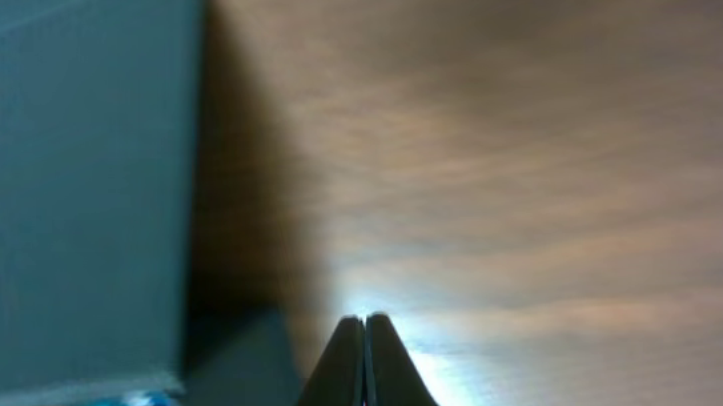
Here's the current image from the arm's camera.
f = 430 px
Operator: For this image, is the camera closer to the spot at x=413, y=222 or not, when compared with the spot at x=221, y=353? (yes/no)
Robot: No
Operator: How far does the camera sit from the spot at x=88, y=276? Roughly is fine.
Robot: 15cm
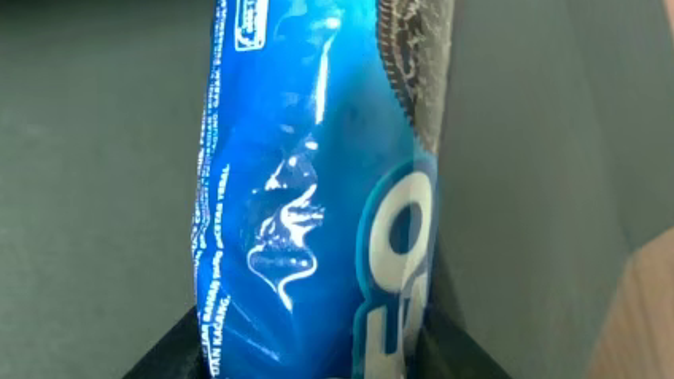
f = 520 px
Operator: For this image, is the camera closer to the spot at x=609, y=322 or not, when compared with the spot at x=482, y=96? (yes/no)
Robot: No
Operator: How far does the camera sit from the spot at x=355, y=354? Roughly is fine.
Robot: 7cm
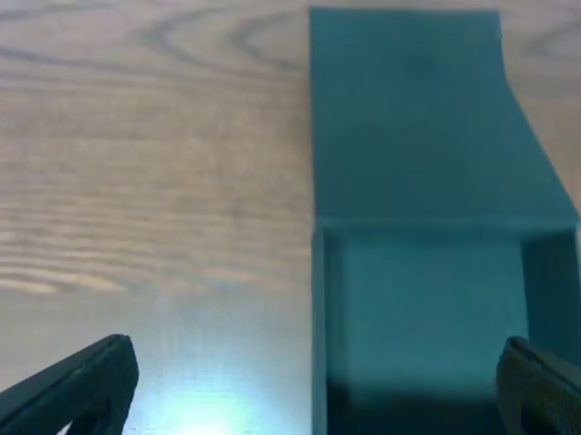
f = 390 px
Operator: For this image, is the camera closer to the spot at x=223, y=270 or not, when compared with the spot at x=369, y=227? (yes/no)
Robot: No
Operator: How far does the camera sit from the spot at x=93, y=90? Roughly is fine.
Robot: 39cm
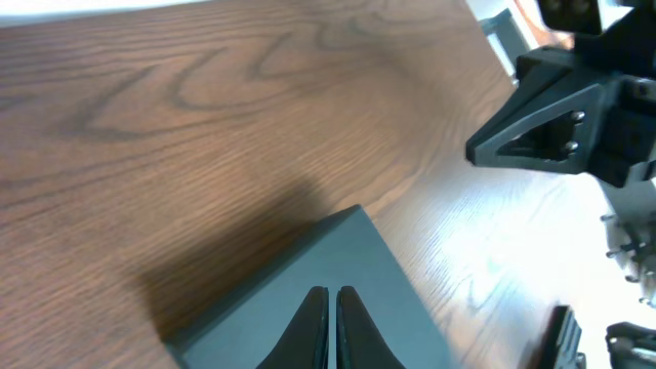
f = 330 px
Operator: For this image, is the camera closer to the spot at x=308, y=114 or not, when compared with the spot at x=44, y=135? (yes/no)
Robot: No
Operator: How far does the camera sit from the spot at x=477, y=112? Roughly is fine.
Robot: 71cm
